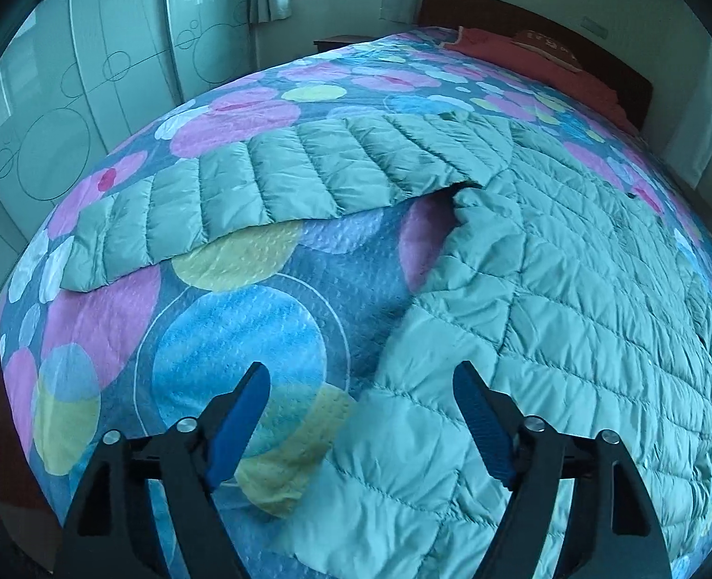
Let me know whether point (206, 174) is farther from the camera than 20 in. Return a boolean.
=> false
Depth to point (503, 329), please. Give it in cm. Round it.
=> ~16 cm
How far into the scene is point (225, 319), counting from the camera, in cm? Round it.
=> ~17 cm
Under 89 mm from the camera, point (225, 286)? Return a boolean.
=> false
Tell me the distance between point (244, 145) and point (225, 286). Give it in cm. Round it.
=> ~17 cm
